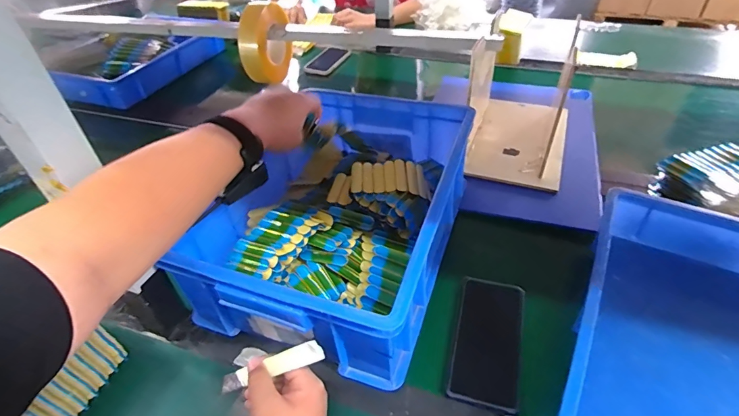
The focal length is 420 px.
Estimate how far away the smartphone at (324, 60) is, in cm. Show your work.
Edge pixels: (303, 70), (351, 52)
True size parallel to the image plane ≈ 14.0 cm
Apparent size = √((351 − 303)² + (70 − 52)²) = 51 px
Depth = focal length × true size / apparent size = 420 × 14.0 / 51 = 115.3 cm
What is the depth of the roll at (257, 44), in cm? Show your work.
Edge pixels: (264, 1), (264, 83)
True size parallel to the image plane ≈ 16.1 cm
Apparent size = 83 − 1 = 82 px
Depth = focal length × true size / apparent size = 420 × 16.1 / 82 = 82.5 cm
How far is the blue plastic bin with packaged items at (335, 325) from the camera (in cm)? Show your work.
Edge pixels: (451, 104), (361, 383)
True size parallel to the image plane ≈ 40.7 cm
Apparent size = √((451 − 361)² + (383 − 104)²) = 293 px
Depth = focal length × true size / apparent size = 420 × 40.7 / 293 = 58.3 cm
